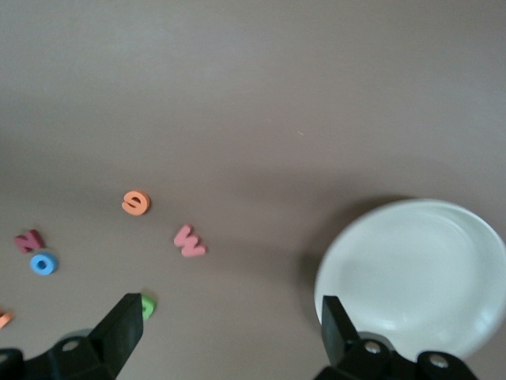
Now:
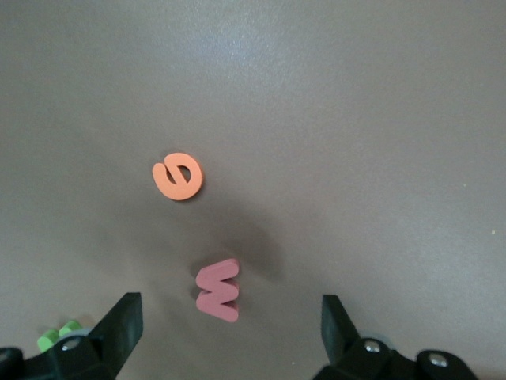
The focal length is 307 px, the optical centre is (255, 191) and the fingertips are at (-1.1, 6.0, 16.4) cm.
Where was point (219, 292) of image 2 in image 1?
[189, 243]
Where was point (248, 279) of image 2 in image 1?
[200, 229]
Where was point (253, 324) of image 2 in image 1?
[219, 249]
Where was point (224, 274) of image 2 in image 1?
[185, 233]
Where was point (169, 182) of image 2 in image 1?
[132, 207]
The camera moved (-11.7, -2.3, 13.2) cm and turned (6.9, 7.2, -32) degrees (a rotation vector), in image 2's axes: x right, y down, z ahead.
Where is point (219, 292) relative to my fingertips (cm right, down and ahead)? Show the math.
Same point in image 1: (189, 243)
Lens distortion: small
Corrected for the turn = (189, 243) rotated by (-6.9, -7.2, 32) degrees = (118, 226)
Parallax in x = 118 - 219 = -101 px
Pixels from centre = 118 - 255 = -137 px
Depth = (focal length * move right - pixels from centre * move ahead) / parallax = (307 * (-11.7) - (-137) * 13.2) / (-101) = (-3591.9 - (-1808.4)) / (-101) = -1783.5 / (-101) = 17.7 cm
Right of the camera = (x - centre x) * depth / focal length = (219 - 255) * 17.7 / 307 = -2.1 cm
Down from the camera = (y - centre y) * depth / focal length = (292 - 191) * 17.7 / 307 = 5.8 cm
From the fingertips = (right, down, depth) - fingertips = (-2.1, 5.8, 17.7) - (-1.1, 6.0, 16.4) = (-1.0, -0.2, 1.3) cm
Between the fingers? maybe
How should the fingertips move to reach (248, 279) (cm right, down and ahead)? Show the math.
Same point in image 1: (200, 229)
Lens distortion: small
Corrected for the turn = (200, 229) rotated by (-6.9, -7.2, 32) degrees = (137, 219)
Parallax in x = 137 - 248 = -111 px
Pixels from centre = 137 - 255 = -118 px
Depth = (focal length * move right - pixels from centre * move ahead) / parallax = (307 * (-11.7) - (-118) * 13.2) / (-111) = (-3591.9 - (-1557.6)) / (-111) = -2034.3 / (-111) = 18.3 cm
Right of the camera = (x - centre x) * depth / focal length = (248 - 255) * 18.3 / 307 = -0.4 cm
Down from the camera = (y - centre y) * depth / focal length = (279 - 191) * 18.3 / 307 = 5.2 cm
From the fingertips = (right, down, depth) - fingertips = (-0.4, 5.2, 18.3) - (-1.1, 6.0, 16.4) = (0.7, -0.8, 1.9) cm
Between the fingers? no
